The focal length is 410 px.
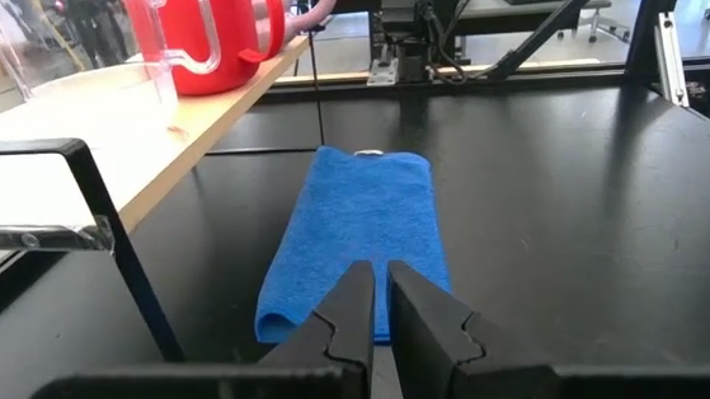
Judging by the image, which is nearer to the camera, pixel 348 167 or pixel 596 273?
pixel 596 273

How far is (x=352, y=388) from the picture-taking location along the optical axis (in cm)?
4.4

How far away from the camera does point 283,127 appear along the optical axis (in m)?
0.641

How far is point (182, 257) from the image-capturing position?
15.04 inches

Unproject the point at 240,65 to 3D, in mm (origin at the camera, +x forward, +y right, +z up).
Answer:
(301, -84, 98)

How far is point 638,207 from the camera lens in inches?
15.07

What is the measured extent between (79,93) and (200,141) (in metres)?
0.069

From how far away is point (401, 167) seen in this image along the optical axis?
48.2 centimetres

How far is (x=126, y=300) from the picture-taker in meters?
0.336

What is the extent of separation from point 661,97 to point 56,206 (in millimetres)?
745

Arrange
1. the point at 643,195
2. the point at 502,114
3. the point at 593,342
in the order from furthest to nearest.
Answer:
the point at 502,114, the point at 643,195, the point at 593,342

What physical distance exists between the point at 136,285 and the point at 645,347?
0.291 meters

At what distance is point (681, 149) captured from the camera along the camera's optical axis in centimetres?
47.0

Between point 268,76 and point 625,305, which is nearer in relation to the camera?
point 625,305

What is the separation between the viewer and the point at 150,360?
279 mm

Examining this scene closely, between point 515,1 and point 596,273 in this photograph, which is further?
point 515,1

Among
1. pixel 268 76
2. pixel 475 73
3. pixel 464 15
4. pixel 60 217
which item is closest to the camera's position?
pixel 60 217

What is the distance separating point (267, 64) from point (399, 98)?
365 mm

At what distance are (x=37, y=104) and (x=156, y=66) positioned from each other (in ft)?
0.175

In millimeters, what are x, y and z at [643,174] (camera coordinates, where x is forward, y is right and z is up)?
(433, 298, 26)

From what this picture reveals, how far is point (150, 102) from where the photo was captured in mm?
196

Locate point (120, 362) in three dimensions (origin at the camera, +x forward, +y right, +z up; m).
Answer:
(0.280, -0.166, -0.115)

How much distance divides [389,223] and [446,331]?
321 mm
